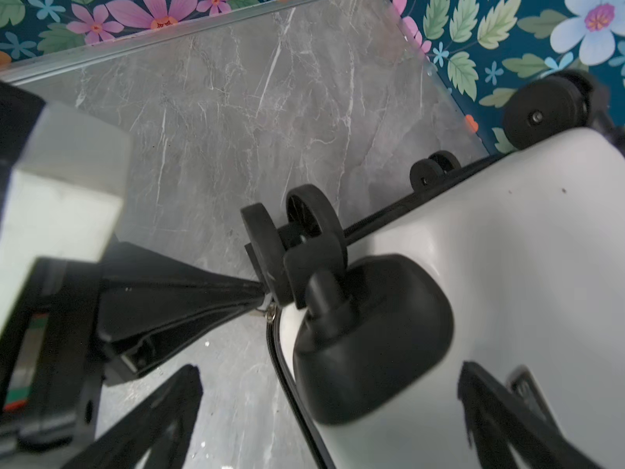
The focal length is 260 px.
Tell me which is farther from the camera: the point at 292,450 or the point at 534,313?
the point at 292,450

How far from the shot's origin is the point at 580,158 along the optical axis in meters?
0.148

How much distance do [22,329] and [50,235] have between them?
62 millimetres

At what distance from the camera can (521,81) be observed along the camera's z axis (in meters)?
0.347

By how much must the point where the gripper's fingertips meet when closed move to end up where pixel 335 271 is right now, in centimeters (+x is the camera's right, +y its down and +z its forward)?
(0.7, -3.1, 3.3)

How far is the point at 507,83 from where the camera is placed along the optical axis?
365 mm

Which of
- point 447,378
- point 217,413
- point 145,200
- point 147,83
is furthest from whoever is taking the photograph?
point 147,83

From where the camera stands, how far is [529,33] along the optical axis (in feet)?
1.043

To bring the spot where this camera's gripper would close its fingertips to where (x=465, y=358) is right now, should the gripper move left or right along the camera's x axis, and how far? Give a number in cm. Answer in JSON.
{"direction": "right", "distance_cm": 7.2}

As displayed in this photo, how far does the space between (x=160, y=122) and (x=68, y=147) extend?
1.080 ft

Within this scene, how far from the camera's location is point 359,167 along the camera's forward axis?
0.382m

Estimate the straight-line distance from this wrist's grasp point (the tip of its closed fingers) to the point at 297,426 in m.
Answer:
0.256

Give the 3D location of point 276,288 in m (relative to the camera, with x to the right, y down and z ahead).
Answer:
(-0.017, 0.025, 0.134)

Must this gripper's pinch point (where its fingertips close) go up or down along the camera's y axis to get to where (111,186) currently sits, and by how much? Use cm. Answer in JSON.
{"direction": "up", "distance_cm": 6.0}

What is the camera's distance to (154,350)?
0.156 metres

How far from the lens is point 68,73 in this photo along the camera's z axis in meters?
0.346

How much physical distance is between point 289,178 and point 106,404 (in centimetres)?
30.4

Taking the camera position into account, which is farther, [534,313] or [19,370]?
[534,313]

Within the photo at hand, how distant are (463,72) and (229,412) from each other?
1.849 feet

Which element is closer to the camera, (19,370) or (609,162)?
(19,370)

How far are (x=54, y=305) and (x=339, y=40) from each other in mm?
482

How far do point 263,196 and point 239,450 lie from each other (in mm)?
269

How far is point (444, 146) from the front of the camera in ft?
1.360

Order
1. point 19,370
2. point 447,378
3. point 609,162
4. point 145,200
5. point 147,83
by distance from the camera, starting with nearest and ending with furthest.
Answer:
point 19,370 < point 447,378 < point 609,162 < point 145,200 < point 147,83

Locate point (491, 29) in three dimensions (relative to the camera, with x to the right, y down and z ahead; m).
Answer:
(0.257, -0.276, 0.353)

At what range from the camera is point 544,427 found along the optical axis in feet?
0.202

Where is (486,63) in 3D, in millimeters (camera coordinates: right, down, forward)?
(266, -245, 378)
